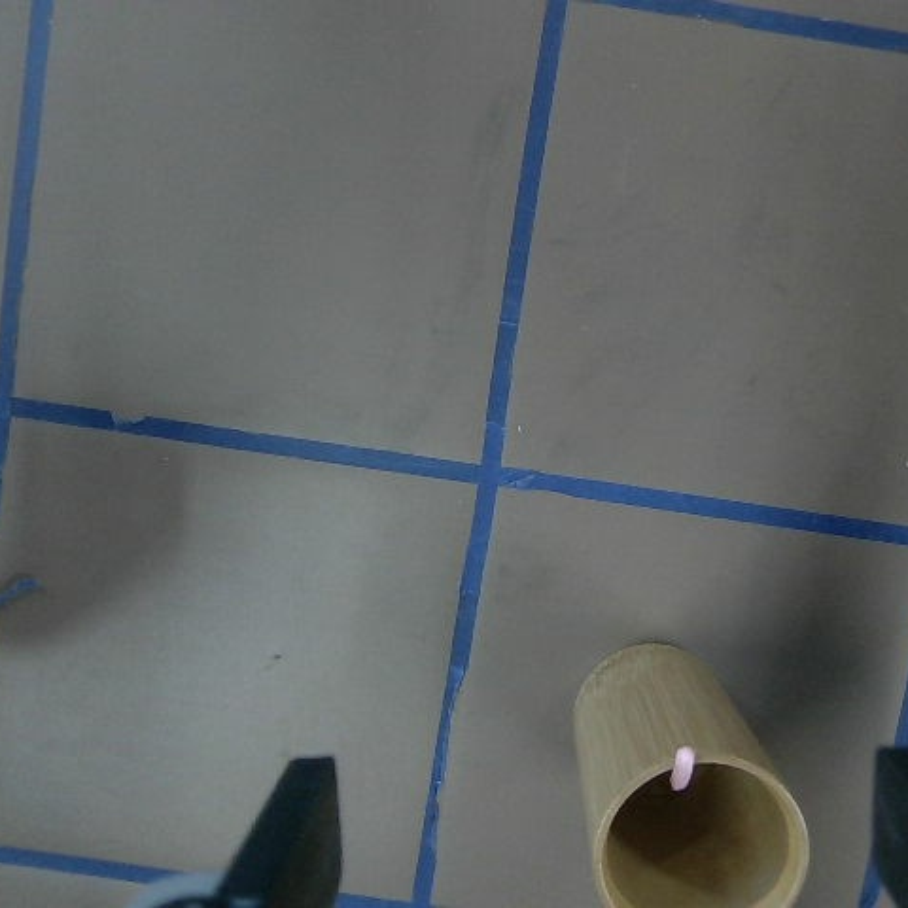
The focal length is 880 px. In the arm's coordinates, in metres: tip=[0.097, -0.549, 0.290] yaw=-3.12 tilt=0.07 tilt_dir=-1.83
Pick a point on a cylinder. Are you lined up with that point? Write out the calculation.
Cylinder: at (723, 842)
Going straight down, the gripper lands at: (549, 543)
Gap right in the picture ≈ 0.074 m
Gap up in the picture ≈ -0.129 m
Picture right, in the arm's axes = (cos(yaw), sin(yaw)) = (cos(-3.12), sin(-3.12)) = (-1.000, -0.022)
Picture up, in the arm's axes = (-sin(yaw), cos(yaw)) = (0.022, -1.000)
Move = gap right × picture right + gap up × picture up = 0.074 × (-1.000, -0.022) + (-0.129) × (0.022, -1.000) = (-0.077, 0.127) m
New position = tip + move = (0.097, -0.549) + (-0.077, 0.127) = (0.020, -0.422) m
Distance to move = √((-0.077)² + 0.127²) = 0.149 m
Lined up (within 0.02 m)? 0.149 ≥ 0.02, so no
